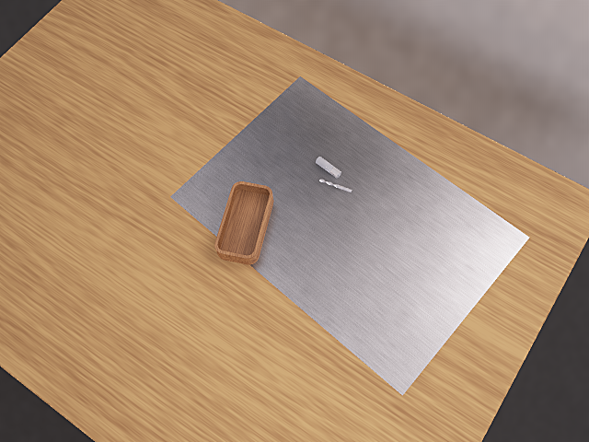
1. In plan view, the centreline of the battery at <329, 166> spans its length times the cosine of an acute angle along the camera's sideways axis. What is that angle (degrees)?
42
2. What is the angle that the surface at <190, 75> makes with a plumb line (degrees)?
90
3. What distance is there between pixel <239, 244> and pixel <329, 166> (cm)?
21.3
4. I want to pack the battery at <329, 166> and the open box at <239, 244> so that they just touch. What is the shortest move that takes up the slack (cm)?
10.2
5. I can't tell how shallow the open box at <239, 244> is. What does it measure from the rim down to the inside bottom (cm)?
2.5
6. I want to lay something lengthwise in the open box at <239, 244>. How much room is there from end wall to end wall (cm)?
12.8
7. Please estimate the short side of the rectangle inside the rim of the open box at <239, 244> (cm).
6.3
